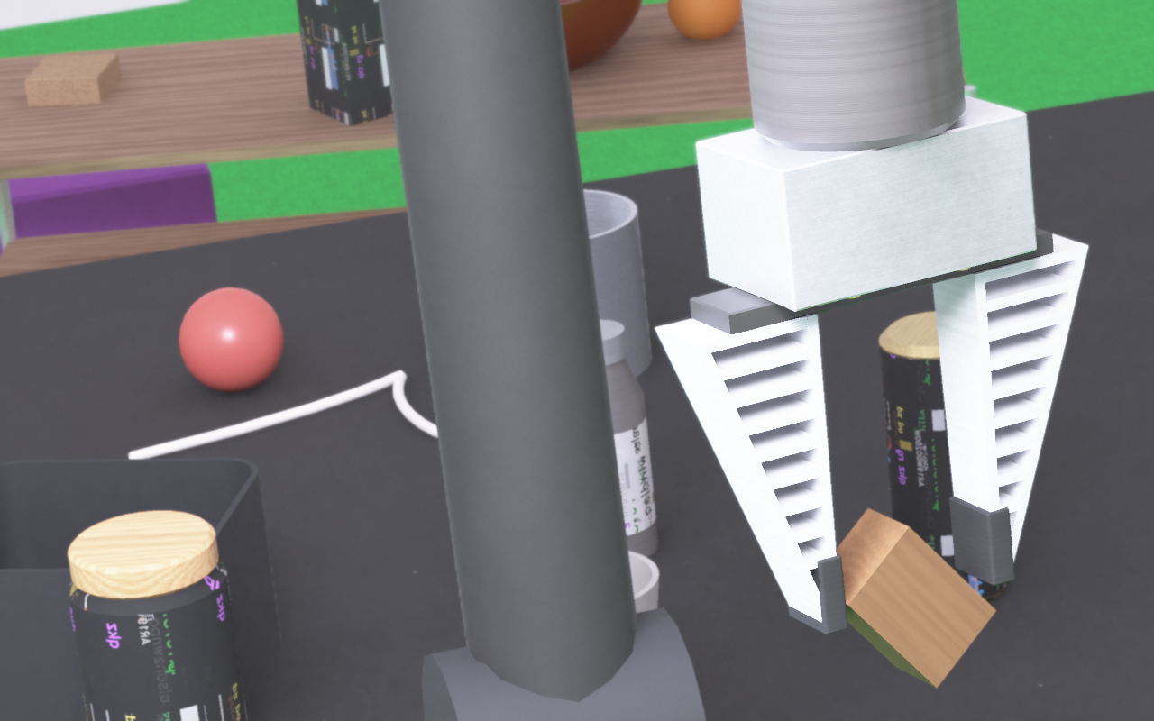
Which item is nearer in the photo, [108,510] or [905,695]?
[905,695]

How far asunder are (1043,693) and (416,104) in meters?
0.490

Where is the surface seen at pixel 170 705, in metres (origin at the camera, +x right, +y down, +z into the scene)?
(-0.172, 0.146, 1.784)

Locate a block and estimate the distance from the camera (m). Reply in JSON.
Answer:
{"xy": [908, 598], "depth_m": 1.140}

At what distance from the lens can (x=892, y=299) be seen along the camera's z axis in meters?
2.383

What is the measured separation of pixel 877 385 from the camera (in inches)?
89.13

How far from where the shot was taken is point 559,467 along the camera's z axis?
5.253 ft

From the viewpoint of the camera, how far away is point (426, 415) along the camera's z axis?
228.6 cm

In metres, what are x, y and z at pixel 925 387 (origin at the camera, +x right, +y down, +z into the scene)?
(0.161, 0.013, 1.945)

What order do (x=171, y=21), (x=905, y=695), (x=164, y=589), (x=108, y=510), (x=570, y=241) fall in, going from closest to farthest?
(x=570, y=241), (x=164, y=589), (x=905, y=695), (x=108, y=510), (x=171, y=21)

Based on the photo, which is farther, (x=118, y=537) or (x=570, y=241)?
(x=118, y=537)

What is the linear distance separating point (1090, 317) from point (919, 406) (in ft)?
1.310

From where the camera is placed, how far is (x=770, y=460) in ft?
3.698

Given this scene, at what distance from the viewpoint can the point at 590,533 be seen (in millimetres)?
1613

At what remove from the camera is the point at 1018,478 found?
3.773 ft

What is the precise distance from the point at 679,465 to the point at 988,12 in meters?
4.023

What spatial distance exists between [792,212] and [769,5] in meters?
0.054

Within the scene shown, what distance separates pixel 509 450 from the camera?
62.85 inches
